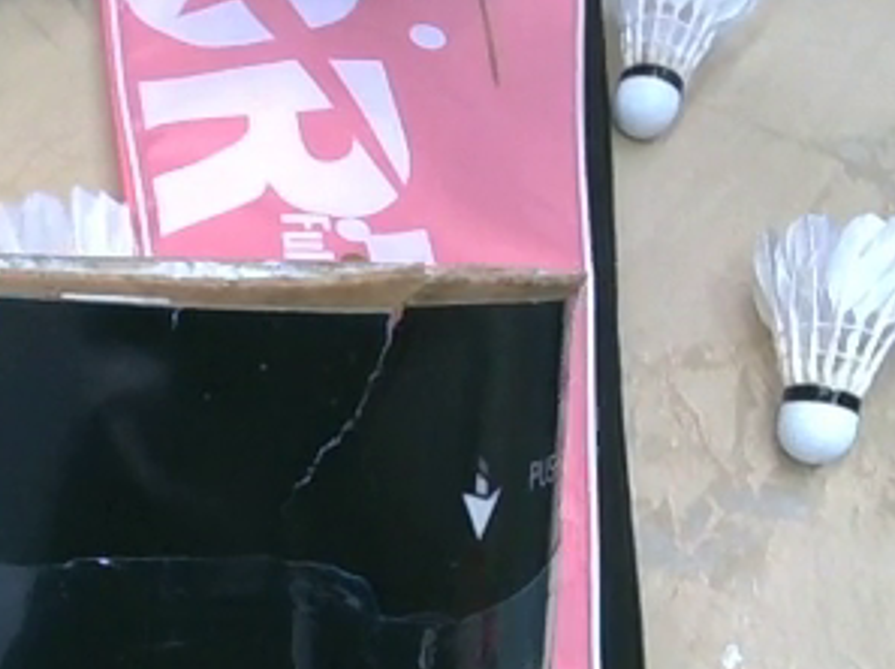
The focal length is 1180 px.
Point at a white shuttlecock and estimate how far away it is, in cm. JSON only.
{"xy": [842, 290], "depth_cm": 40.6}
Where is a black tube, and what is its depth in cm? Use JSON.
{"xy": [218, 525], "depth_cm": 8.4}
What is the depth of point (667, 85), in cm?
47.8
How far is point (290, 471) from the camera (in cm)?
8.3
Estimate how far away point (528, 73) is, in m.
0.492
